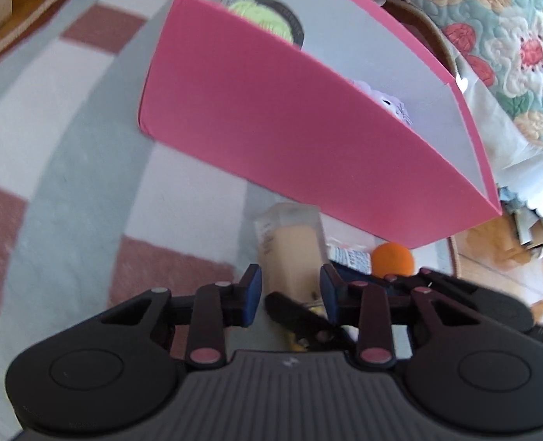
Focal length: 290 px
Is it the case that point (229, 17) lies farther from the camera than point (375, 354)? (Y/N) -> Y
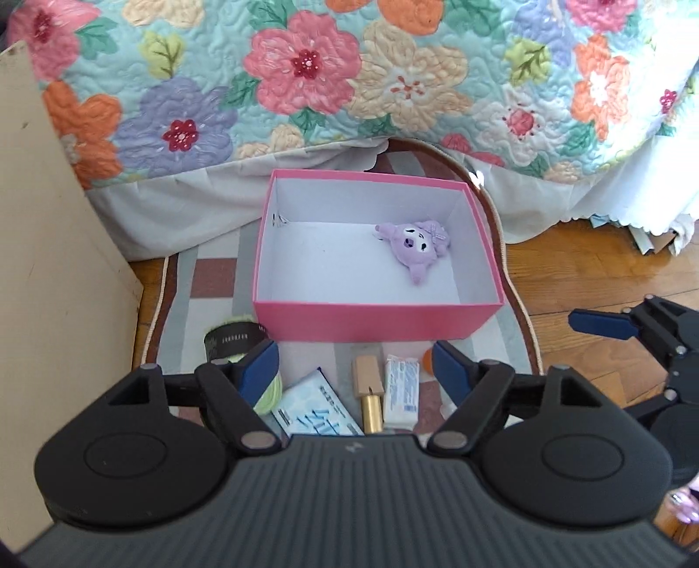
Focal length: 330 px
Is it the case that the pink box near (376, 321) lies farther from the camera than the purple plush toy near (417, 247)? (Y/N) -> N
